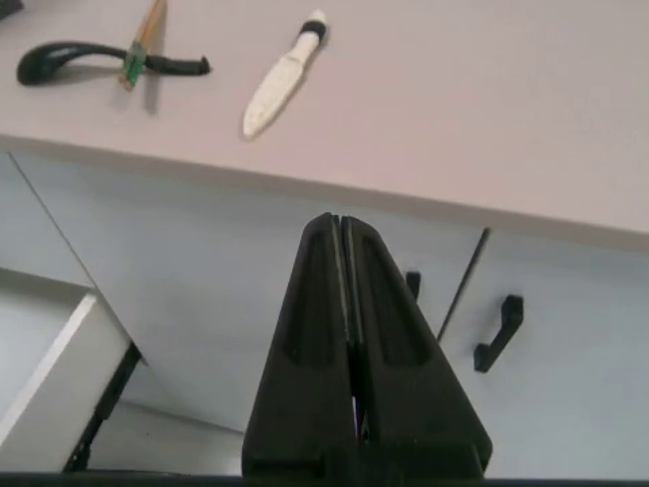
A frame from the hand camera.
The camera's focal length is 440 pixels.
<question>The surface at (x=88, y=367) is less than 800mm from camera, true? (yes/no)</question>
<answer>Yes.</answer>
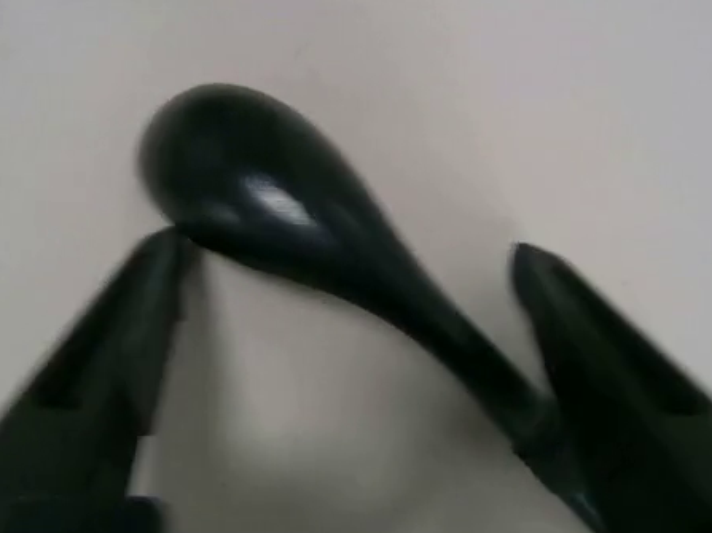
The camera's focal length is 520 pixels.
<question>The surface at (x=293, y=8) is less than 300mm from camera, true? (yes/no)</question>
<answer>Yes.</answer>
